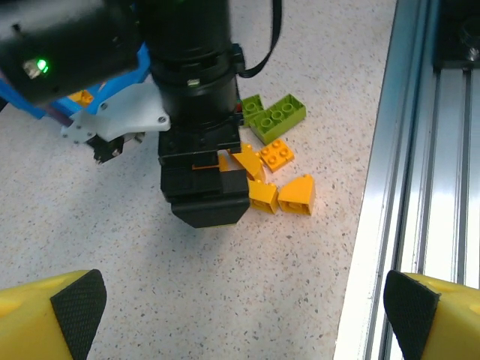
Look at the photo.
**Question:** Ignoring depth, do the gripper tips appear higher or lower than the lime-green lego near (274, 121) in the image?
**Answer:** lower

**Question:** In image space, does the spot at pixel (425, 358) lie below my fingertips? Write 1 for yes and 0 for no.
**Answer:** 1

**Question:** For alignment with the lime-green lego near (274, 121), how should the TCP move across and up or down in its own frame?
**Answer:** right: 3.5 centimeters, down: 2.7 centimeters

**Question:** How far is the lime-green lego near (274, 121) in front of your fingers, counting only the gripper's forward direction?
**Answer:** about 28.5 centimeters

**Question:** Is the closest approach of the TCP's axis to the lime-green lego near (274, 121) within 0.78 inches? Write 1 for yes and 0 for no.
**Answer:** 0

